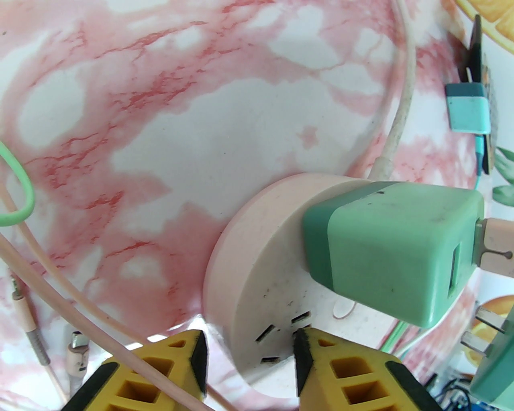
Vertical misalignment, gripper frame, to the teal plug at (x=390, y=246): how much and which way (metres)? 0.051 m up
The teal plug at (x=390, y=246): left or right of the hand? right
